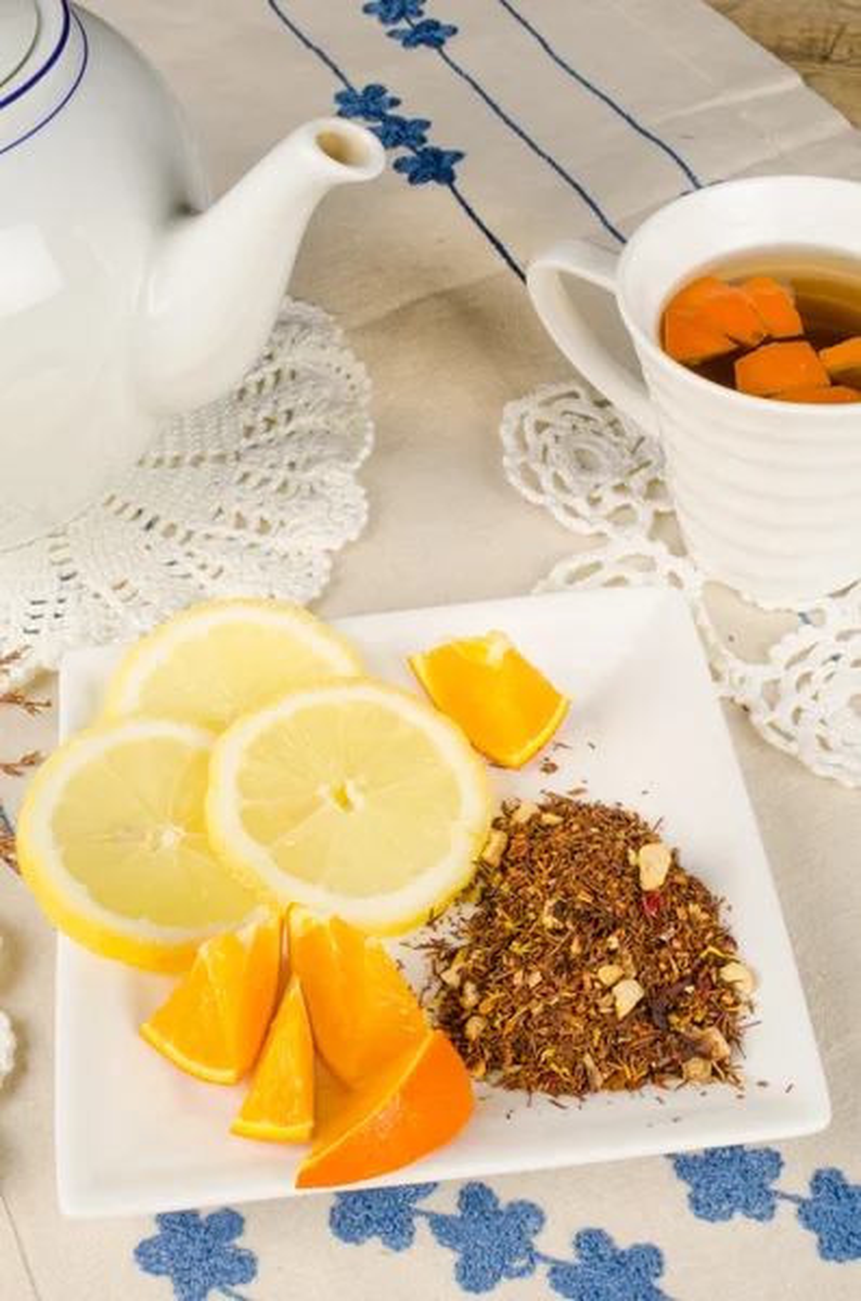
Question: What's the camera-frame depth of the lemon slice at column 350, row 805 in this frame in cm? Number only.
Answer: 54.1

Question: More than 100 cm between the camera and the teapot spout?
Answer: No.

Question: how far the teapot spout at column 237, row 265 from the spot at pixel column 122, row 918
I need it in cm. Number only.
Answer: 15.8

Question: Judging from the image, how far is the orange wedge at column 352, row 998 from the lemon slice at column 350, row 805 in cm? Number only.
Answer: 5.1

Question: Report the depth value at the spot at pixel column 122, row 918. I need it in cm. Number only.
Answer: 51.9

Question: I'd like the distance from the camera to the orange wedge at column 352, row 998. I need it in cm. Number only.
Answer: 51.0

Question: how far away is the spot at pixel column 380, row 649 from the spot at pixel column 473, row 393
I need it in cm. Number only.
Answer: 12.9

